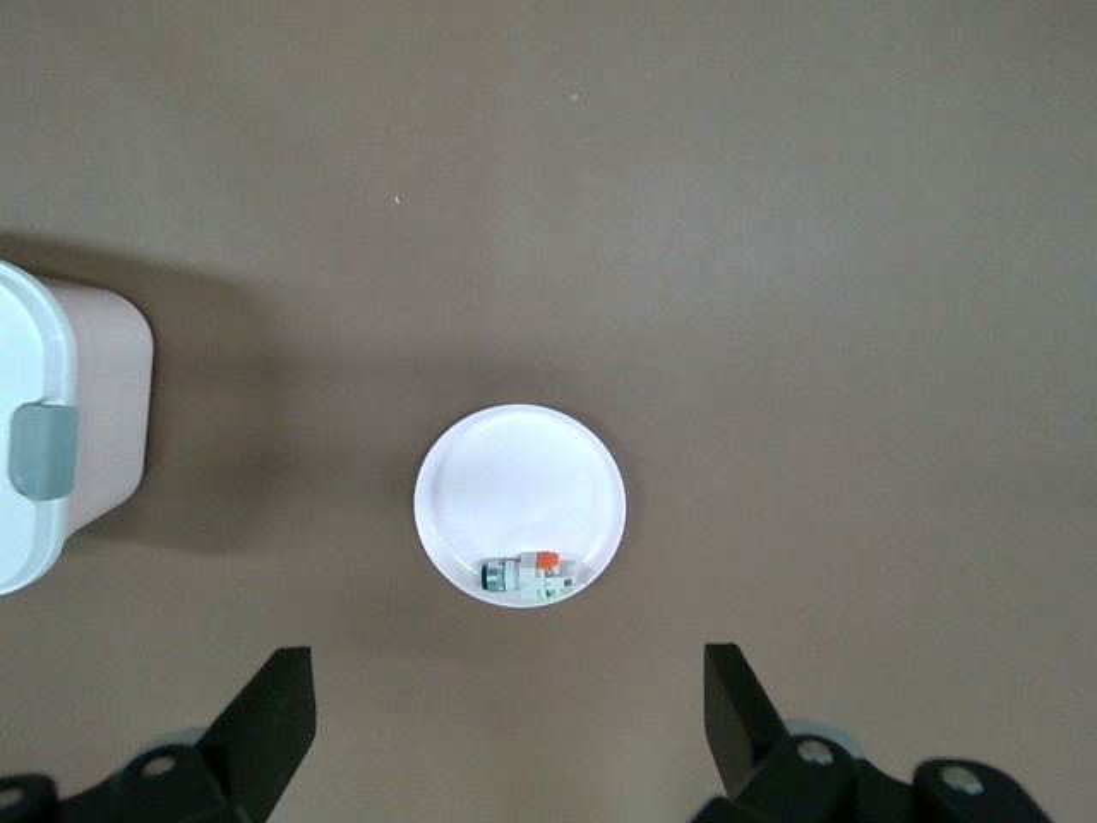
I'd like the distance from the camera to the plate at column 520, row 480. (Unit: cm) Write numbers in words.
Fifty-eight centimetres
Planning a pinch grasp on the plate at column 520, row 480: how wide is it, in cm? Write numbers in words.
Eighteen centimetres
